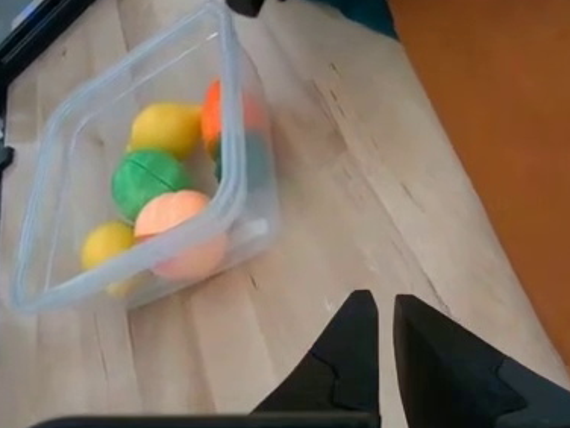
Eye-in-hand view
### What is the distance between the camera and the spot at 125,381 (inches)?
12.3 in

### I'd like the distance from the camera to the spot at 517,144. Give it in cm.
22.6 cm

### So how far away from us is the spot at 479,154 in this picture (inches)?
9.3 in

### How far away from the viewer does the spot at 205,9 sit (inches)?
12.7 in

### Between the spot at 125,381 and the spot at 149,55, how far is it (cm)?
22.0 cm

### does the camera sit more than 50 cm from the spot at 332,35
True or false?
false

